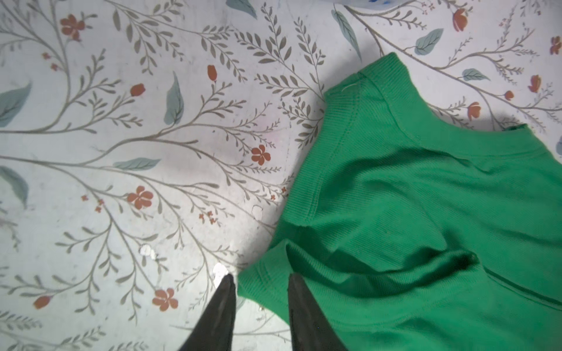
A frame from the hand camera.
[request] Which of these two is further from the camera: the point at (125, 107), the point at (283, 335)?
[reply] The point at (283, 335).
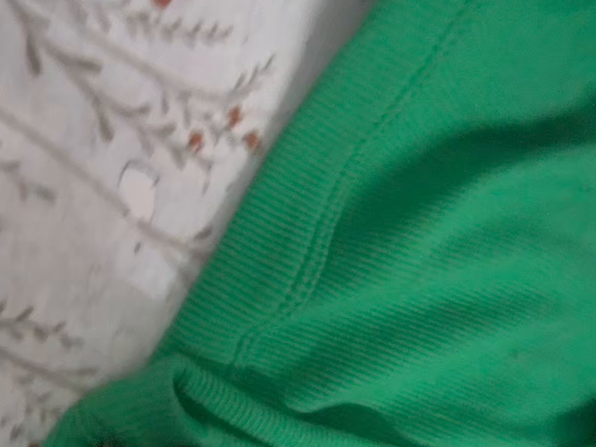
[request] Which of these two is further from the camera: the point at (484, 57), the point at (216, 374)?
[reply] The point at (484, 57).
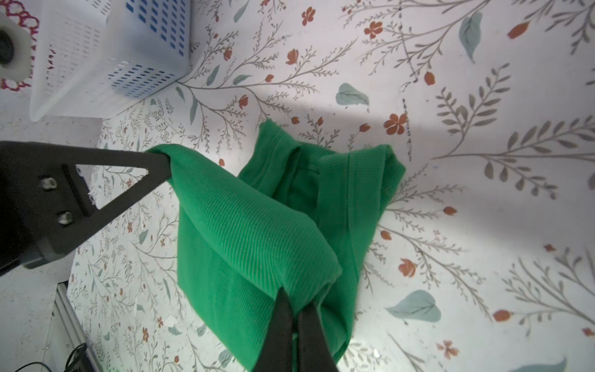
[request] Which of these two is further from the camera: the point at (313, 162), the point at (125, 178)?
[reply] The point at (125, 178).
